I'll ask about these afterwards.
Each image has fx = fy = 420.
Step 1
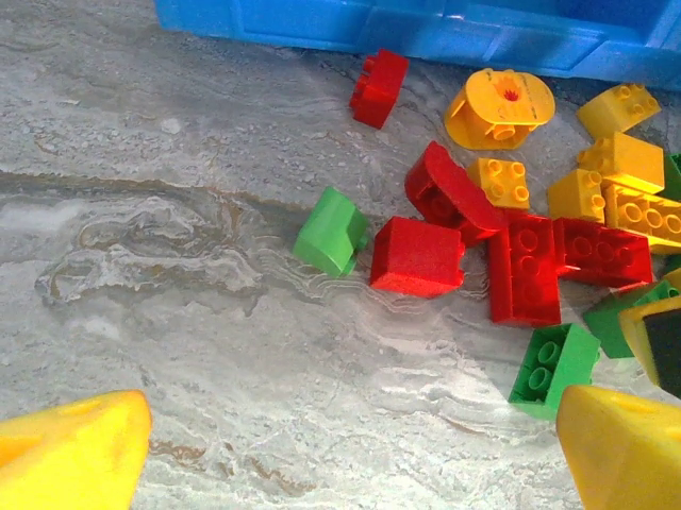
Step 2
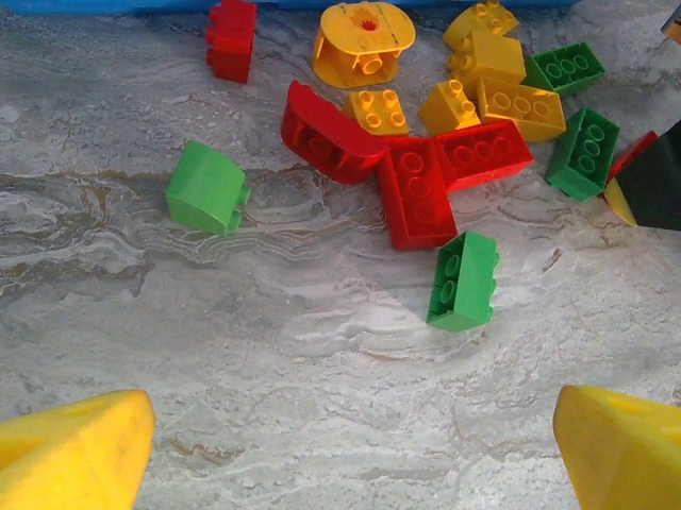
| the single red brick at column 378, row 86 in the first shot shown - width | 26 millimeters |
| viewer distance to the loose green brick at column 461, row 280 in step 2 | 215 millimeters |
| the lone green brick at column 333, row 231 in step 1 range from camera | 208 millimeters |
